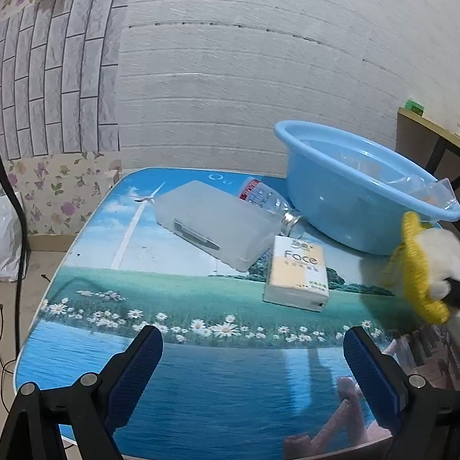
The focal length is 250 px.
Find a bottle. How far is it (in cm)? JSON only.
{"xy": [267, 198], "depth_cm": 24.4}
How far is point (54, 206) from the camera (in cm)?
70.3
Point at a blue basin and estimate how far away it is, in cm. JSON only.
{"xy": [351, 218], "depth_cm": 21.9}
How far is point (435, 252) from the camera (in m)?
0.141
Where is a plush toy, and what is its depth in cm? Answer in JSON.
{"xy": [435, 265], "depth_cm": 13.6}
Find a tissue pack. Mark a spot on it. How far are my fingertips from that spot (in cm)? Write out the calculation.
Where the fingertips would meet: pixel (251, 324), depth ≈ 13.1 cm
Tissue pack: pixel (299, 273), depth ≈ 18.3 cm
Forward = object depth - fingertip depth = 18.3 - 13.1 = 5.2 cm
Right of the fingertips ≈ 3.6 cm
Down from the fingertips ≈ -2.4 cm
Distance = sqrt(forward^2 + right^2 + down^2) = sqrt(5.2^2 + 3.6^2 + (-2.4)^2) = 6.8 cm
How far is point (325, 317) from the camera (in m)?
0.186
